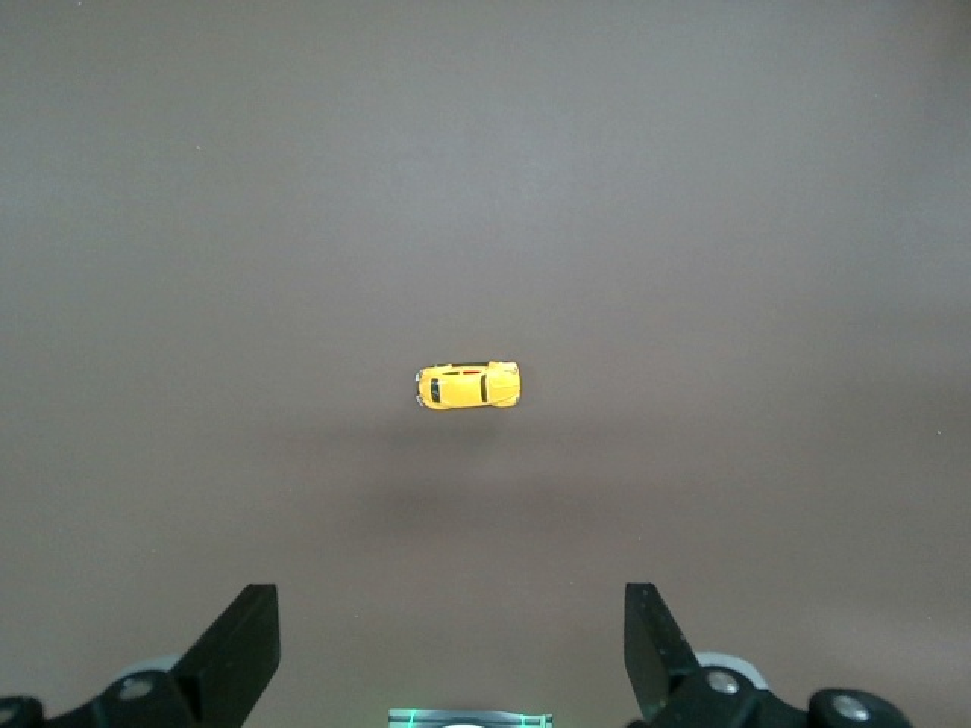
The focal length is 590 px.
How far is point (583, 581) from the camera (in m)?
0.67
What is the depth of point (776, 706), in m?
0.10
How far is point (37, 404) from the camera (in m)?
0.64
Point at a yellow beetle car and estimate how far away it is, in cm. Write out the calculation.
Position in the image: (446, 385)
Edge pixels: (417, 388), (519, 383)
Size in pixels = √((519 - 417)² + (388 - 383)²) = 102 px
Physical size ≈ 10.5 cm
Depth = focal length × physical size / size in pixels = 590 × 10.5 / 102 = 60.7 cm
